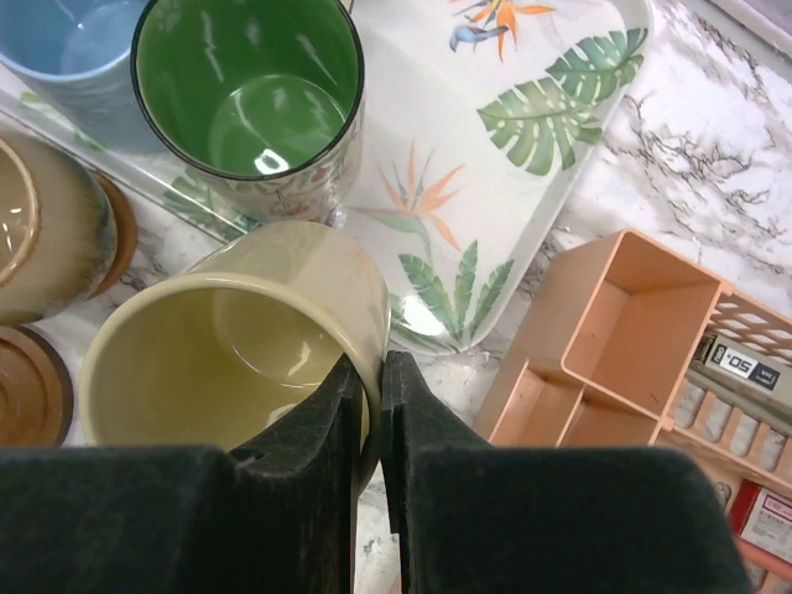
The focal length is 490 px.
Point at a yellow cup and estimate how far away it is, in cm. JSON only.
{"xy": [224, 345], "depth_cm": 18.4}
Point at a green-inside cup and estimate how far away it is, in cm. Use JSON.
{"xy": [249, 86], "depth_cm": 30.7}
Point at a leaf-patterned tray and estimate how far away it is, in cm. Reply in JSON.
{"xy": [493, 93], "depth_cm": 33.9}
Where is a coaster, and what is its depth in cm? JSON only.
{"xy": [37, 399], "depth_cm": 29.7}
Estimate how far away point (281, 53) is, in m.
0.282
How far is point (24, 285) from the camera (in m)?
0.229
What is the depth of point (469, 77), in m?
0.337
